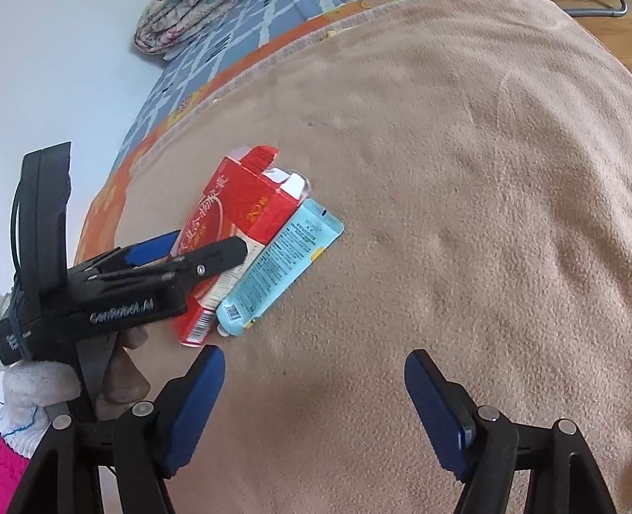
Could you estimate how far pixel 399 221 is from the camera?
16.6 centimetres

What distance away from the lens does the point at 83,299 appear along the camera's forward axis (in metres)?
0.108

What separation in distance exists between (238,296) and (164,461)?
0.488 ft

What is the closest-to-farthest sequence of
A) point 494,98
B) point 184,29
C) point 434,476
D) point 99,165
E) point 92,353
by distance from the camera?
point 434,476 → point 92,353 → point 494,98 → point 99,165 → point 184,29

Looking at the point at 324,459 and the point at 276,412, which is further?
the point at 276,412

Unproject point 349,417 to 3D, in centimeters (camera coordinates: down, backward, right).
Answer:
(8.4, -14.2, 1.8)

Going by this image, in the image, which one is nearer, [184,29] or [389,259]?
[389,259]

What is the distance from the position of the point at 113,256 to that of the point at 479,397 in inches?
9.76

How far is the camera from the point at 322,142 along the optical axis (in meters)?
0.218

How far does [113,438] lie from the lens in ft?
0.171

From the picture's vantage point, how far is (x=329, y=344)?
16.3 cm

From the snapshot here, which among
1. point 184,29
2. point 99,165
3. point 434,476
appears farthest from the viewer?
point 184,29

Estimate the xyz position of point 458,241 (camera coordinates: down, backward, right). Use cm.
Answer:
(-0.9, -14.5, 7.4)

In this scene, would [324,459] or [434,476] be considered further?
[324,459]

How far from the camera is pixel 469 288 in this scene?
0.440 ft

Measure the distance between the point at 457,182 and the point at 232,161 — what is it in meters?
0.160

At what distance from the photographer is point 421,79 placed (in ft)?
0.616

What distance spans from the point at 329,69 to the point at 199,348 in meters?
0.273

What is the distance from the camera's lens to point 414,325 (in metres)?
0.143

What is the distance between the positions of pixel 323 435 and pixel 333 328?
0.203 ft

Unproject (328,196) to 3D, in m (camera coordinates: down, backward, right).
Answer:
(-0.040, -0.198, 0.008)

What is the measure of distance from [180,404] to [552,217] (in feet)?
0.584

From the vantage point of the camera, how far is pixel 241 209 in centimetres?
20.0
